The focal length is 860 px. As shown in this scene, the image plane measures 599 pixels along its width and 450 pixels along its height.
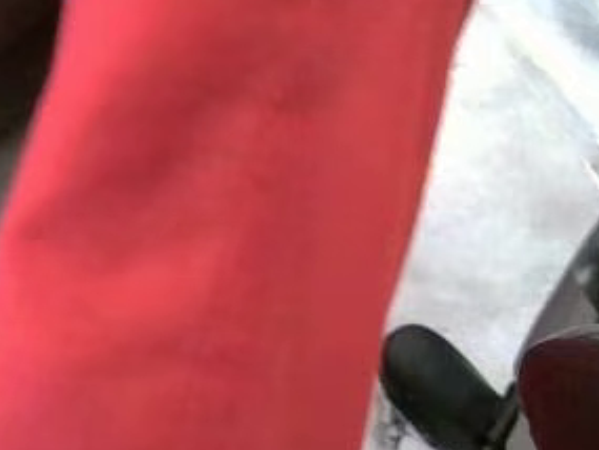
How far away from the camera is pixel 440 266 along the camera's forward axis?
74.7 centimetres

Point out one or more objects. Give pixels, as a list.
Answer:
- red cloth (219, 287)

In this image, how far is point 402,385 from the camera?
67.5cm

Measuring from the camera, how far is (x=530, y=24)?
0.830m

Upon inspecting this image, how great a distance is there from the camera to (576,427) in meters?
0.091

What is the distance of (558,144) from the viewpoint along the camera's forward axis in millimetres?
803

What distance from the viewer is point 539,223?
2.535 ft

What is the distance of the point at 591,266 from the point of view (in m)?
0.454

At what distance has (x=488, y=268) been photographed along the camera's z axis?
755 millimetres

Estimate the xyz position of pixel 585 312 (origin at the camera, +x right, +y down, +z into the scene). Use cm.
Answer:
(14.6, 4.6, 45.9)
